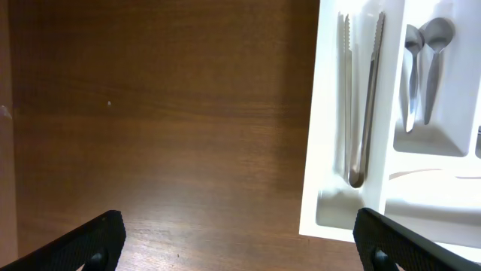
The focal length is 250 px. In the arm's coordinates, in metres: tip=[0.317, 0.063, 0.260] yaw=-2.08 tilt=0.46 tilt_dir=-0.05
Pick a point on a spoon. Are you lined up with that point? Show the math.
Spoon: pixel (415, 40)
Where the gripper would land: (279, 151)
Gap right in the picture ≈ 0.168 m
Gap up in the picture ≈ 0.145 m
Picture right, in the arm's axes = (cos(yaw), sin(yaw)) = (cos(-2.08), sin(-2.08)) = (-0.487, -0.873)
Picture up, in the arm's axes = (-sin(yaw), cos(yaw)) = (0.873, -0.487)
Move = gap right × picture right + gap up × picture up = 0.168 × (-0.487, -0.873) + 0.145 × (0.873, -0.487) = (0.045, -0.217) m
Target = tip + move = (0.317, 0.063) + (0.045, -0.217) = (0.362, -0.154) m
Length of the move = √(0.045² + (-0.217)²) = 0.222 m
Lined up (within 0.02 m)? 0.222 ≥ 0.02, so no
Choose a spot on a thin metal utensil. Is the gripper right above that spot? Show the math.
Thin metal utensil: pixel (358, 174)
Where the gripper would land: (279, 151)
Gap right in the picture ≈ 0.108 m
Gap up in the picture ≈ -0.029 m
Picture right, in the arm's axes = (cos(yaw), sin(yaw)) = (cos(-2.08), sin(-2.08)) = (-0.487, -0.873)
Picture up, in the arm's axes = (-sin(yaw), cos(yaw)) = (0.873, -0.487)
Move = gap right × picture right + gap up × picture up = 0.108 × (-0.487, -0.873) + (-0.029) × (0.873, -0.487) = (-0.078, -0.080) m
Target = tip + move = (0.317, 0.063) + (-0.078, -0.080) = (0.239, -0.017) m
Length of the move = √((-0.078)² + (-0.080)²) = 0.112 m
Lined up (within 0.02 m)? 0.112 ≥ 0.02, so no
